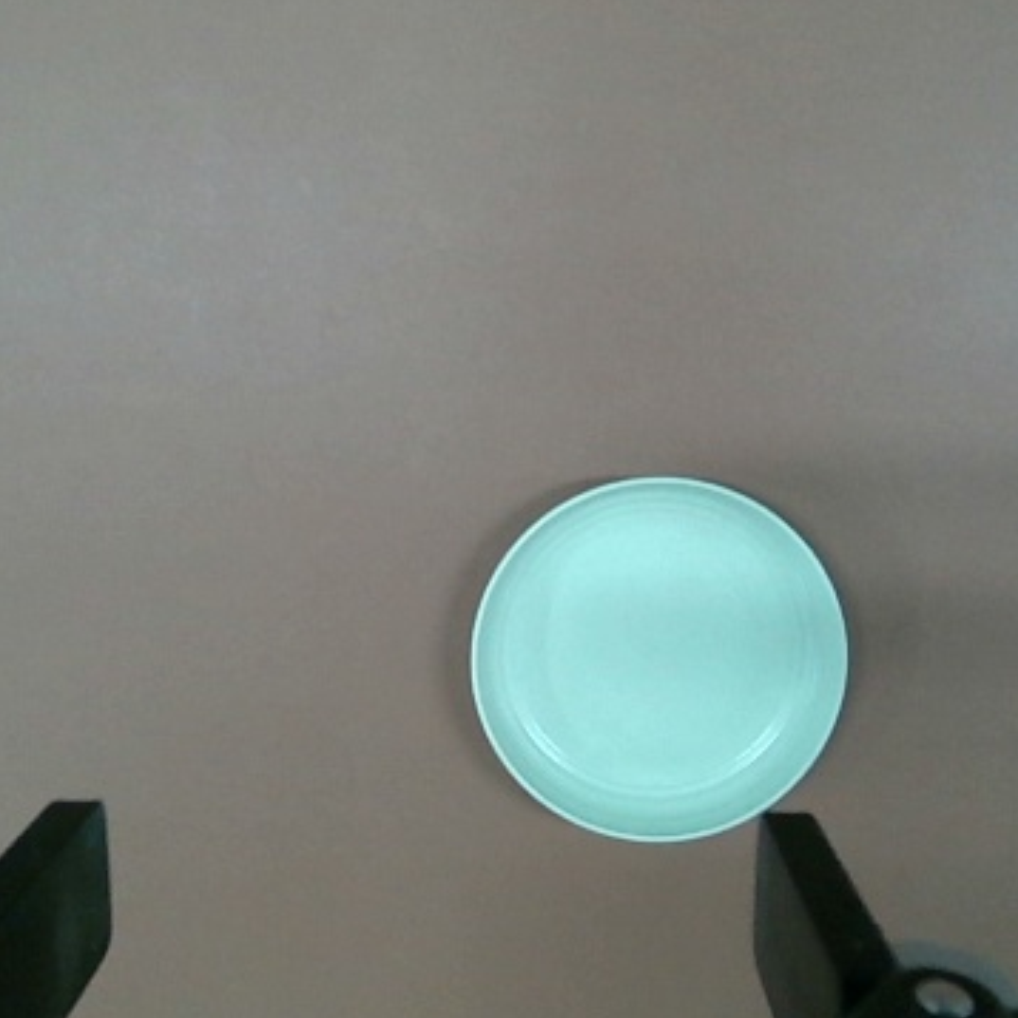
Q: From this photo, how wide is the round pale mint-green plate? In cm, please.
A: 19.8 centimetres
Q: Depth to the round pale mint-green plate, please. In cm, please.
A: 60.5 centimetres
